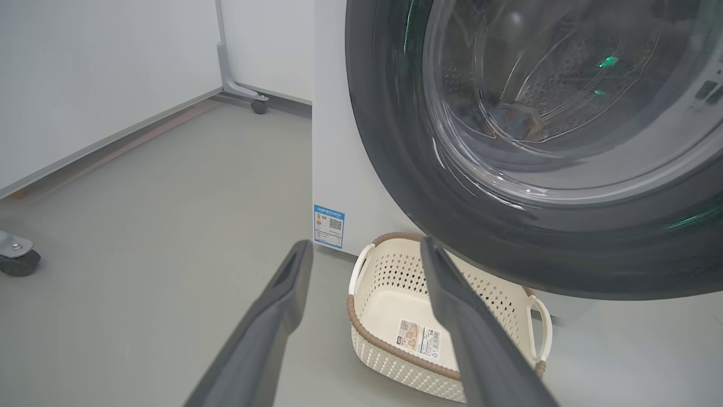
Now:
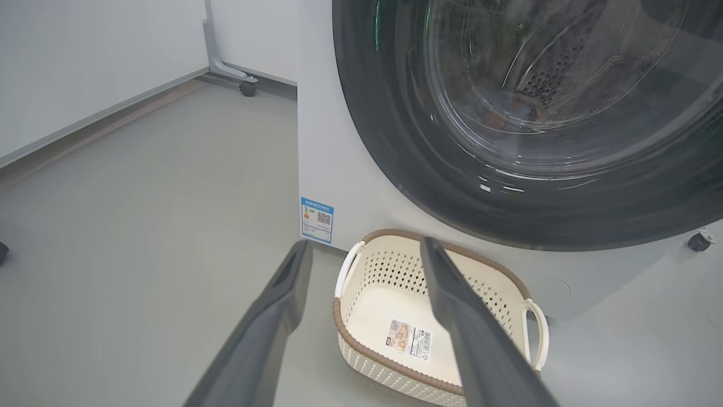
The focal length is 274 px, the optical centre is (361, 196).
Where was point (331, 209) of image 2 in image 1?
[342, 215]
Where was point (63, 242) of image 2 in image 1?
[90, 251]
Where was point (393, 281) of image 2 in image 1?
[402, 284]
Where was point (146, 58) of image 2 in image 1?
[165, 80]
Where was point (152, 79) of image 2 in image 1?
[170, 100]
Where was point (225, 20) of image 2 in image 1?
[238, 43]
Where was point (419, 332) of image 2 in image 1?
[428, 332]
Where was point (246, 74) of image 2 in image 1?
[257, 93]
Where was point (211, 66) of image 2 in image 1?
[224, 87]
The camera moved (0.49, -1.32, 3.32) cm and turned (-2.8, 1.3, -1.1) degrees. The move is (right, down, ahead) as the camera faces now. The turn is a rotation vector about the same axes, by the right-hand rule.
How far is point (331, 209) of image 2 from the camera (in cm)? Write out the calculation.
Same point in image 1: (342, 215)
Lens distortion: small
Without the rotation = (342, 215) rotated by (2.8, -1.3, 1.1) degrees = (336, 201)
Parallax in y = 201 - 209 = -8 px, too small to triangulate
Estimated depth ≈ 48.5 cm
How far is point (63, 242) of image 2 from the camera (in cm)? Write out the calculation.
Same point in image 1: (90, 251)
Lens distortion: too large to triangulate
Estimated depth ≈ 51.5 cm
